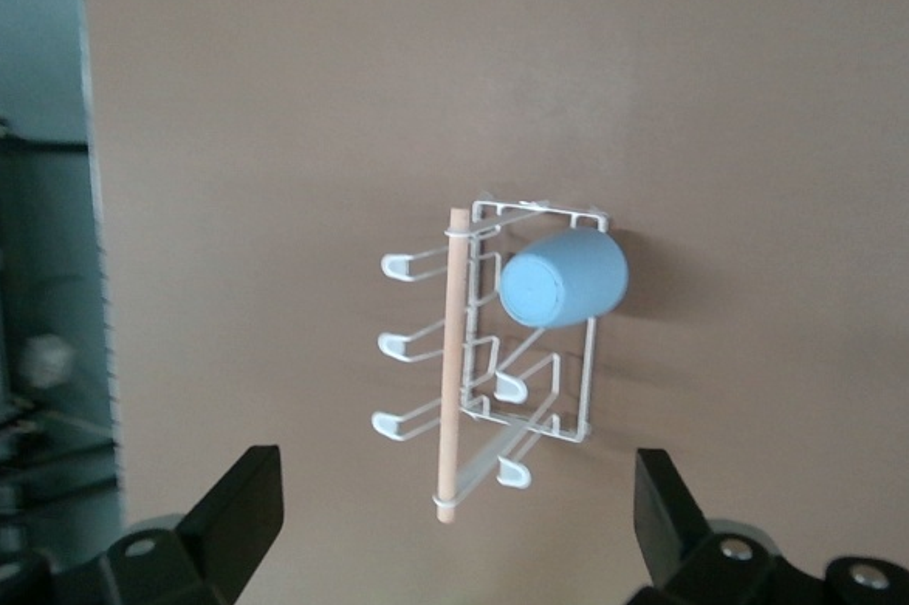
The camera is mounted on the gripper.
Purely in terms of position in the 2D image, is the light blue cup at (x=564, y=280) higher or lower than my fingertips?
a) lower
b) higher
b
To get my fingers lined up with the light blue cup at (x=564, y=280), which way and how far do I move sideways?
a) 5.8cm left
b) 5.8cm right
b
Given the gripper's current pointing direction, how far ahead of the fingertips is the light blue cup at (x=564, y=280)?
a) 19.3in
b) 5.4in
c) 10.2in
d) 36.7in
c
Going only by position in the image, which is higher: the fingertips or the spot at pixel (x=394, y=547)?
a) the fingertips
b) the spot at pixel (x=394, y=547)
a
